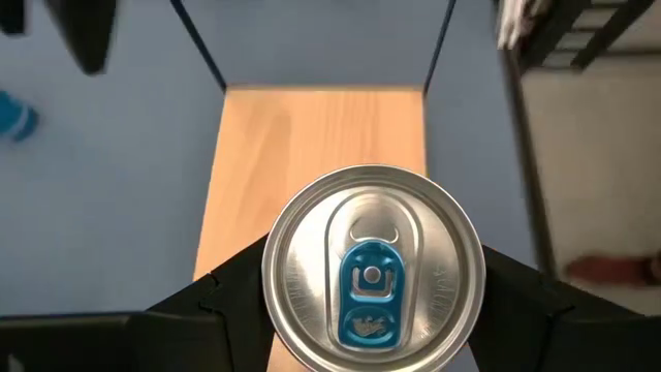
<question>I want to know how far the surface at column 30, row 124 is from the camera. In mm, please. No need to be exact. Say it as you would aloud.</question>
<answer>Three hundred eighty-eight millimetres</answer>
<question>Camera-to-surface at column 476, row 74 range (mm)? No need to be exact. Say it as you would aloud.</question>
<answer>Three hundred ninety-one millimetres</answer>
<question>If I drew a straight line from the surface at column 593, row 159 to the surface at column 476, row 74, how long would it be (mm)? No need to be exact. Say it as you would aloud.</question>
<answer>One thousand one hundred one millimetres</answer>
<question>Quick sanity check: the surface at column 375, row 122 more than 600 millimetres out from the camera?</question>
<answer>No</answer>
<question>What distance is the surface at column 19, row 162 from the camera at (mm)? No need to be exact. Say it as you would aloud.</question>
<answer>Three hundred eighty millimetres</answer>
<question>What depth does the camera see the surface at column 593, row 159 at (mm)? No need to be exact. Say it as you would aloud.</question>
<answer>One thousand one hundred eighty-four millimetres</answer>
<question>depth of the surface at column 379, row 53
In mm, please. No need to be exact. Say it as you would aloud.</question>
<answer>Four hundred seven millimetres</answer>
